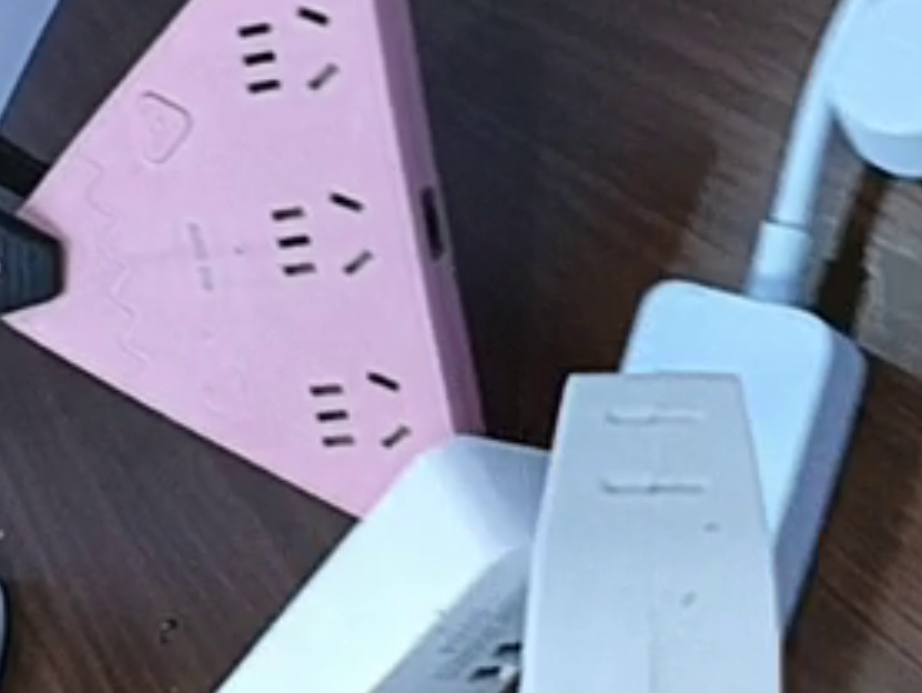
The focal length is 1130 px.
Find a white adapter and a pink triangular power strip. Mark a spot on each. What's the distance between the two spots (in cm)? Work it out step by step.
White adapter: at (394, 648), depth: about 22.1 cm
Pink triangular power strip: at (247, 204), depth: about 24.8 cm
Gap across the image: about 10.0 cm
Depth gap = 24.8 - 22.1 = 2.7 cm
Distance = sqrt(gap across the image^2 + depth gap^2) = sqrt(10.0^2 + 2.7^2) = 10.4 cm
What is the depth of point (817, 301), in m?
0.246
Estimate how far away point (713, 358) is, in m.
0.225
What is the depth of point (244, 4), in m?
0.242
